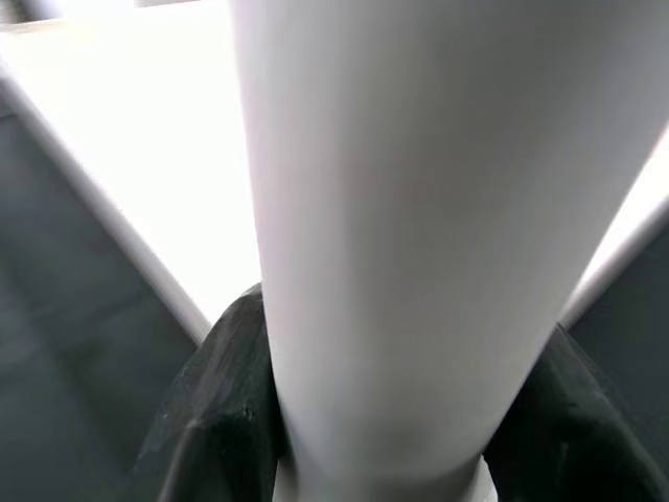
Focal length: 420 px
Prompt: Find a white tube and give the pixel. Return JSON.
Response: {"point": [418, 208]}

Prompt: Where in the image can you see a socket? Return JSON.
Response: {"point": null}

